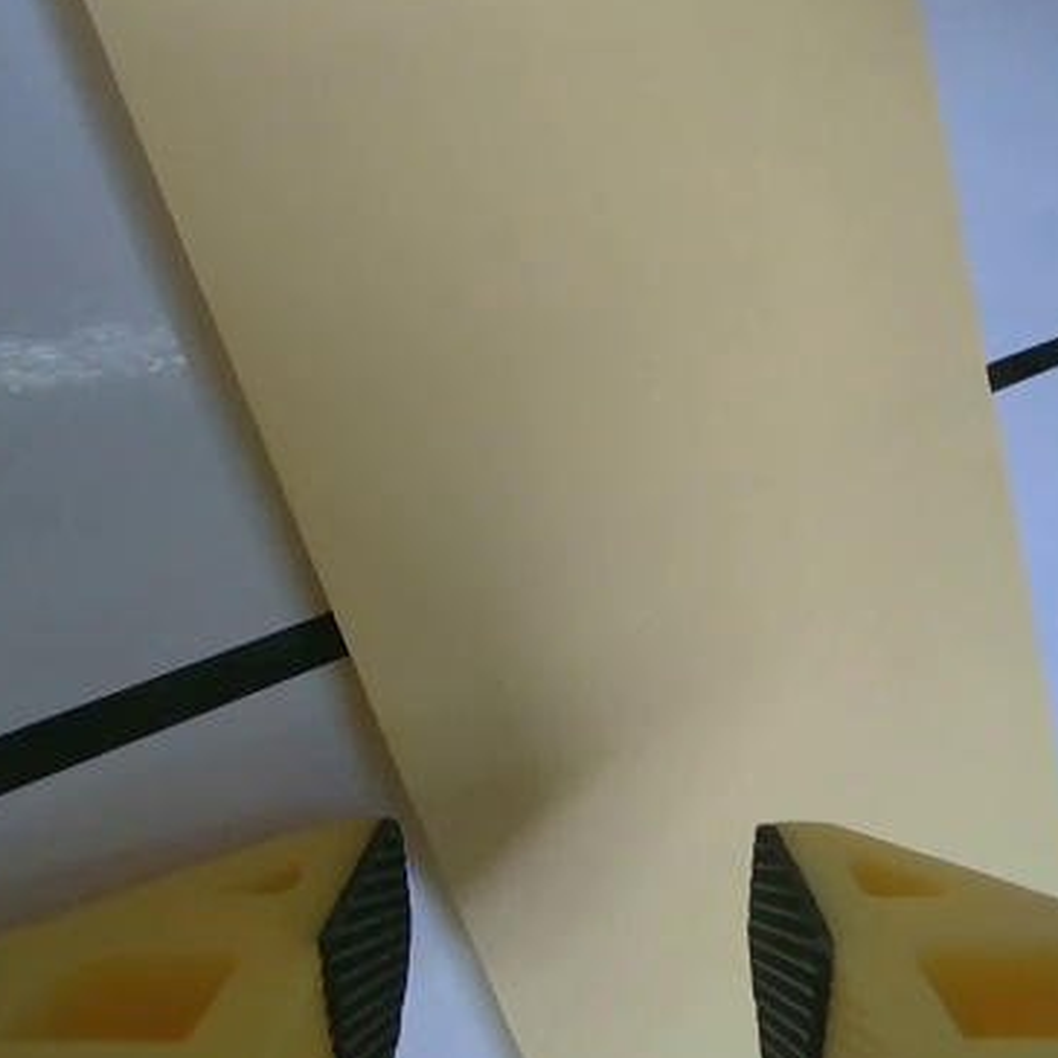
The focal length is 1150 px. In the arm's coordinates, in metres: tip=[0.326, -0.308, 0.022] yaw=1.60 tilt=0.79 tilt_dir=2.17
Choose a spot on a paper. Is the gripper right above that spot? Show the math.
Paper: at (518, 56)
Where the gripper would land: (489, 828)
Offset right in the image ~ 0.003 m
Offset up in the image ~ 0.068 m
Image right, in the arm's axes = (cos(yaw), sin(yaw)) = (cos(1.60), sin(1.60)) = (-0.029, 1.000)
Image up, in the arm's axes = (-sin(yaw), cos(yaw)) = (-1.000, -0.029)
Move = offset right * image right + offset up * image up = 0.003 * (-0.029, 1.000) + 0.068 * (-1.000, -0.029) = (-0.068, 0.001) m
Goal = tip + move = (0.326, -0.308) + (-0.068, 0.001) = (0.258, -0.307) m
Length of the move = sqrt((-0.068)**2 + 0.001**2) = 0.068 m
Lined up (within 0.02 m)? 0.068 >= 0.02, so no
